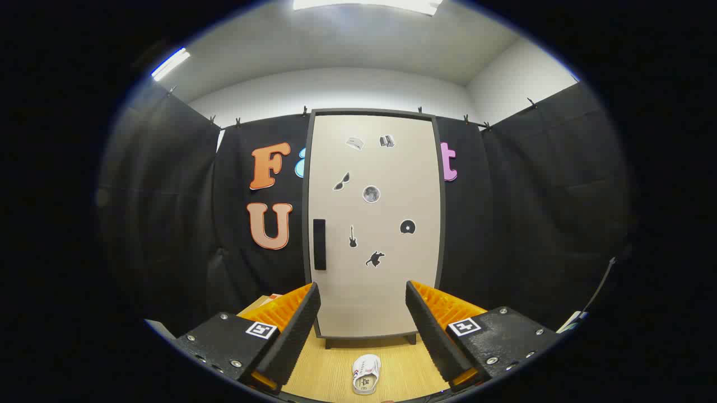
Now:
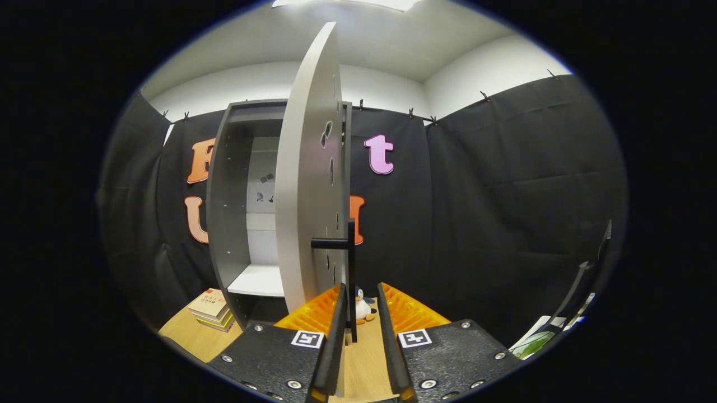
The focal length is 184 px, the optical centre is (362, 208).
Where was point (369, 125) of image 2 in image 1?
hidden
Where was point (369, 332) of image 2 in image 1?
hidden
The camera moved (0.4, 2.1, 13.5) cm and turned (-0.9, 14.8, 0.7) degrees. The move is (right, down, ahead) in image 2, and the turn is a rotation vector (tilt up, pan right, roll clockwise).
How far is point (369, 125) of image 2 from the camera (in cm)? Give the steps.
Same point in image 1: hidden, so can't triangulate
Depth ≈ 98.4 cm
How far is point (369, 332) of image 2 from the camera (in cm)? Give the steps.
Same point in image 1: hidden, so can't triangulate
Depth ≈ 56.5 cm
